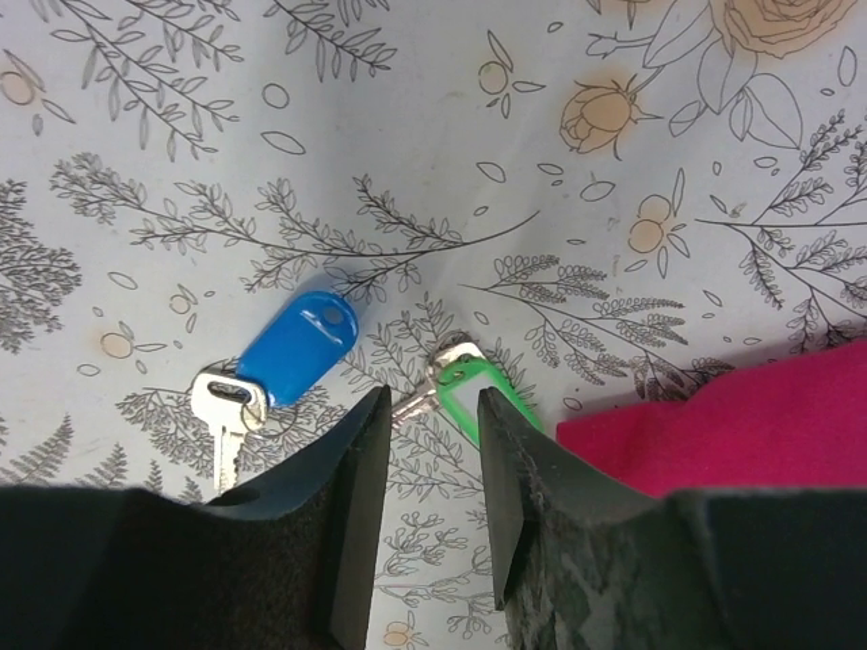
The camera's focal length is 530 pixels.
**A puck slides from the red cloth at 783,423 horizontally toward the right border of the image. Will it go over the image's central vertical line?**
no

**Would the red cloth at 783,423 have to move leftward in the picture to reach its centre?**
yes

